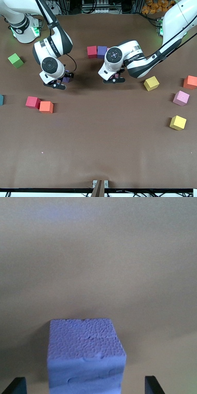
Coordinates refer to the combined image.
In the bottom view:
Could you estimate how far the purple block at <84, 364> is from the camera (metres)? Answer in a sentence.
The depth of the purple block at <84, 364> is 0.144 m.
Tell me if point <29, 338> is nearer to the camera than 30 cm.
Yes.
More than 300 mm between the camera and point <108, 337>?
No.
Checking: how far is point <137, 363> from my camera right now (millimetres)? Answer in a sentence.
Point <137, 363> appears at a camera distance of 227 mm.
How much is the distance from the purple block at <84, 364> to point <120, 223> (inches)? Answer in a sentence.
The Euclidean distance from the purple block at <84, 364> to point <120, 223> measures 4.5 in.
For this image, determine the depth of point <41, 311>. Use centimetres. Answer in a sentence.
The range from the camera to point <41, 311> is 18.4 cm.
